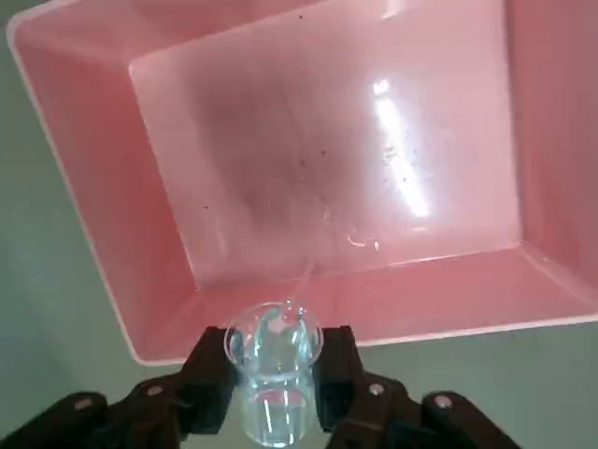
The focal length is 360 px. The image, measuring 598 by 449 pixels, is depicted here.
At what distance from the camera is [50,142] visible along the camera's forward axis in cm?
22.6

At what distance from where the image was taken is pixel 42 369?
0.426 m

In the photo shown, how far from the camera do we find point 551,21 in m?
0.212

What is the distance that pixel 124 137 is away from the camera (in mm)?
289

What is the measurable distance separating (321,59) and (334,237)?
146mm

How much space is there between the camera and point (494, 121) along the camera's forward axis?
0.276 metres

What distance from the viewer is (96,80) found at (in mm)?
268

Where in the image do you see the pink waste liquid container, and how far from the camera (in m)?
(308, 139), 0.300 m

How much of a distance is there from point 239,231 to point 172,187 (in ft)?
0.241

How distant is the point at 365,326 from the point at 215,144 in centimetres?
19.5

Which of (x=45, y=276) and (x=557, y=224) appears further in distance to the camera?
(x=45, y=276)

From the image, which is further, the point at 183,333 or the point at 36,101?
the point at 183,333

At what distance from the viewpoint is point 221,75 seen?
29.5 cm

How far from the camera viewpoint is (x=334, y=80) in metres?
0.284

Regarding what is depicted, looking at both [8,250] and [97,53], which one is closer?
[97,53]

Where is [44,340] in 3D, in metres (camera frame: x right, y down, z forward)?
(-0.296, 0.130, 0.412)

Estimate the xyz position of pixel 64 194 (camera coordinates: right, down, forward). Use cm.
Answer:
(-23.2, -3.4, 35.2)

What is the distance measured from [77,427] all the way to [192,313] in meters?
0.237
